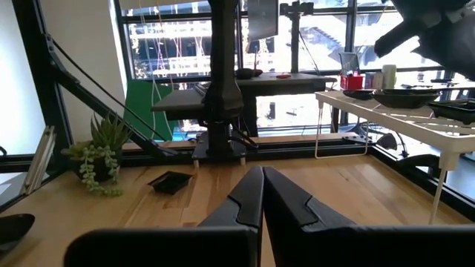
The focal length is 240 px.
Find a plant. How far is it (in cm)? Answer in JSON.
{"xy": [100, 156], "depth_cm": 46.2}
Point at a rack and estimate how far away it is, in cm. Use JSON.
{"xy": [415, 111], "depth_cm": 34.0}
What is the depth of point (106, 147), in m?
0.473
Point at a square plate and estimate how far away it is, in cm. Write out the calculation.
Location: (171, 182)
Edge pixels: (155, 191), (185, 173)
Apparent span = sqrt((185 - 155)^2 + (191 - 173)^2) = 35 px
True span ≈ 6.8 cm
Depth = focal length * true span / apparent span = 240 * 6.8 / 35 = 46.6 cm
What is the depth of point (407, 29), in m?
0.257
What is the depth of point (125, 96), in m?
2.680
